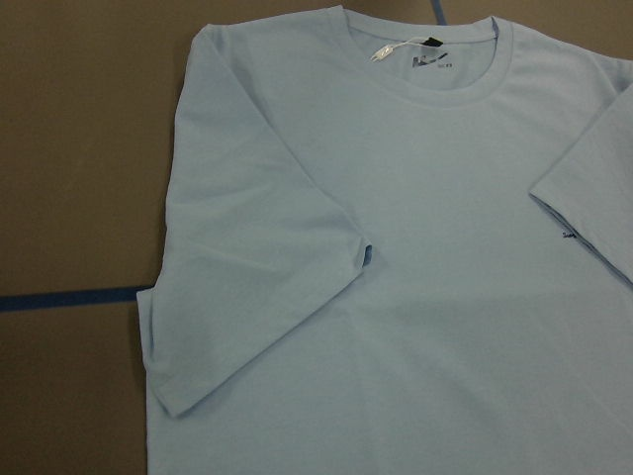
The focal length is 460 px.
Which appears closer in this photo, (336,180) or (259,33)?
(336,180)

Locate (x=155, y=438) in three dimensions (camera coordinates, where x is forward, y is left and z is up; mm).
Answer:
(269, 94, -116)

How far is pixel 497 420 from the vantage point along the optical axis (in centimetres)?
31.6

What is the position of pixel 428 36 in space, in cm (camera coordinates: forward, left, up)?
(44.3, -10.8, 19.7)

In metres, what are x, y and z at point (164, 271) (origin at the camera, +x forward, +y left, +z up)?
(0.303, 0.100, -0.021)

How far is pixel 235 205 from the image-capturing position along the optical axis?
0.334 m

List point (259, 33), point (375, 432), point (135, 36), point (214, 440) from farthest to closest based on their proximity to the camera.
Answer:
point (259, 33) > point (135, 36) > point (375, 432) > point (214, 440)

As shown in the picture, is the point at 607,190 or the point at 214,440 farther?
the point at 607,190

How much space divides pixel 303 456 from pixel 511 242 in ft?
0.754

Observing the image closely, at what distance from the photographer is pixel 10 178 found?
31.1 centimetres

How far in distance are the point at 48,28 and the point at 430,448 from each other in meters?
0.421

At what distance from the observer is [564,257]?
1.240ft

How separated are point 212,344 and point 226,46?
0.250 meters

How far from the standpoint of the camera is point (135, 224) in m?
0.317

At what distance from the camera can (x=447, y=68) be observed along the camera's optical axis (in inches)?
17.02

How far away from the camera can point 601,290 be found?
374mm

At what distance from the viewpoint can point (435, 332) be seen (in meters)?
0.329

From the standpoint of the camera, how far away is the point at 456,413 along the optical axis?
311 mm

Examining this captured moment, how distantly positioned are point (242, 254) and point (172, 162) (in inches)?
3.53

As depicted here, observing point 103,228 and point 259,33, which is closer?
point 103,228

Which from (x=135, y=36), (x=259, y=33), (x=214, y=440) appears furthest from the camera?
(x=259, y=33)

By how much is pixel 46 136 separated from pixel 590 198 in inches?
17.51

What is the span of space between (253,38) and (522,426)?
371 millimetres
